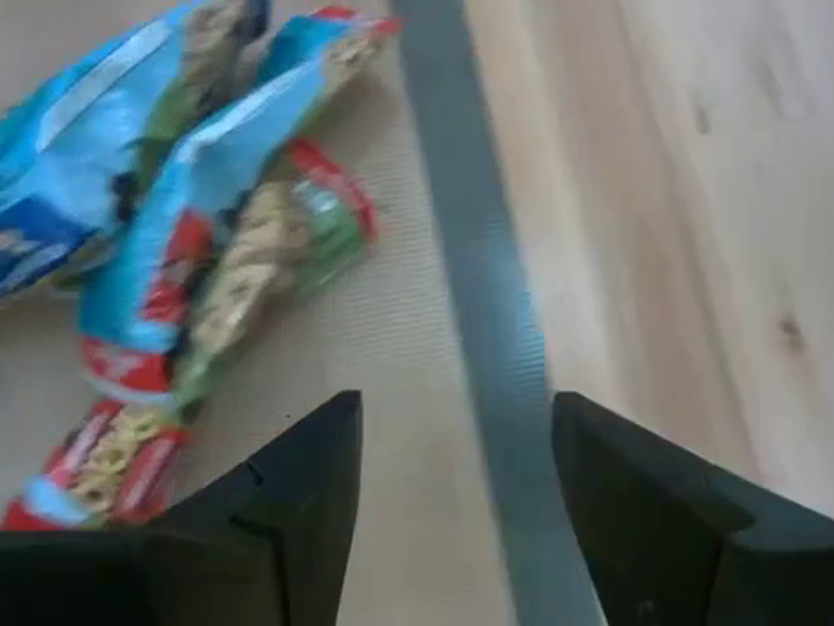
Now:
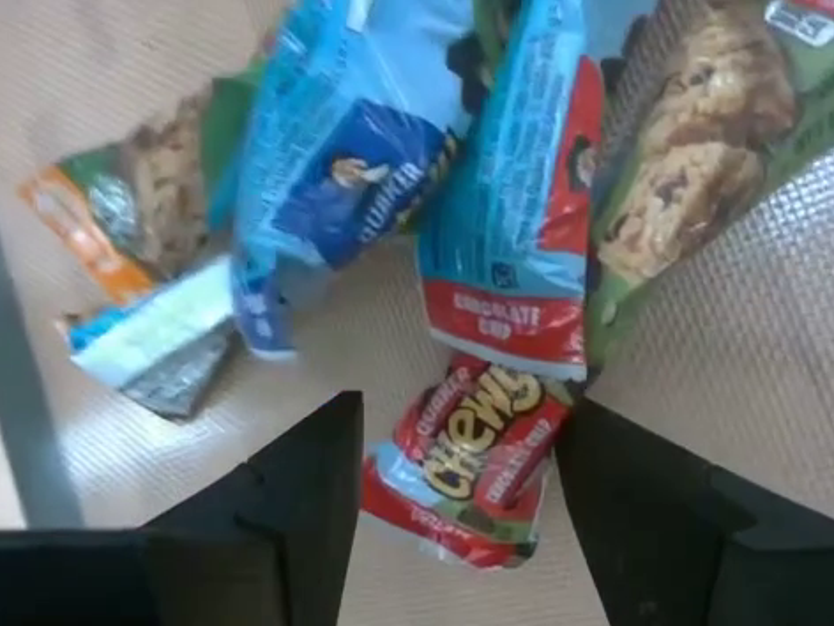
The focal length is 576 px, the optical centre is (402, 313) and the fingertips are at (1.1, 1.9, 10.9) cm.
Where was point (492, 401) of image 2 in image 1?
[121, 437]
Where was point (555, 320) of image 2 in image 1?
[148, 368]
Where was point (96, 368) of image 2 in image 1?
out of view
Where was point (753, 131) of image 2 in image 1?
[290, 259]
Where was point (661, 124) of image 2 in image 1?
[235, 250]
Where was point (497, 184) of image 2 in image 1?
[129, 274]
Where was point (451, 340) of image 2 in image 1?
[93, 381]
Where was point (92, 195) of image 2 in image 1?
out of view
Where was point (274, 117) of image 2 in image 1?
out of view
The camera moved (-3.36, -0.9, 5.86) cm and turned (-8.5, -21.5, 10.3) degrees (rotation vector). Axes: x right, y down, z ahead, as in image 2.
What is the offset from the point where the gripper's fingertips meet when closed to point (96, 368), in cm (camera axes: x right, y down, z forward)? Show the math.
Same point in image 1: out of view, so can't triangulate
Estimated depth ≈ 14.9 cm
Right of the camera = (x − centre x) × depth ÷ focal length = (96 − 402) × 14.9 ÷ 576 = -7.9 cm
Down from the camera = (y − centre y) × depth ÷ focal length = (368 − 313) × 14.9 ÷ 576 = 1.4 cm
From the fingertips = (right, down, depth) − fingertips = (-7.9, 1.4, 14.9) − (1.1, 1.9, 10.9) = (-9.0, -0.5, 4.0) cm
Between the fingers? no
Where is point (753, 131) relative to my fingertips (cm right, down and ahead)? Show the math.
Same point in image 1: (290, 259)
Lens distortion: small
With the camera's turn undone = (290, 259) rotated by (8.5, 21.5, -10.3) degrees = (492, 173)
Disparity in x = 492 − 753 = -261 px
Pixels from centre = 492 − 402 = 90 px
Depth = (focal length × move right − pixels from centre × move ahead) ÷ disparity = (576 × (-3.36) − 90 × 5.86) ÷ (-261) = (-1935.36 − 527.4) ÷ (-261) = -2462.76 ÷ (-261) = 9.4 cm
Right of the camera = (x − centre x) × depth ÷ focal length = (753 − 402) × 9.4 ÷ 576 = 5.7 cm
Down from the camera = (y − centre y) × depth ÷ focal length = (131 − 313) × 9.4 ÷ 576 = -3.0 cm
From the fingertips = (right, down, depth) − fingertips = (5.7, -3.0, 9.4) − (1.1, 1.9, 10.9) = (4.6, -4.9, -1.5) cm
Between the fingers? no
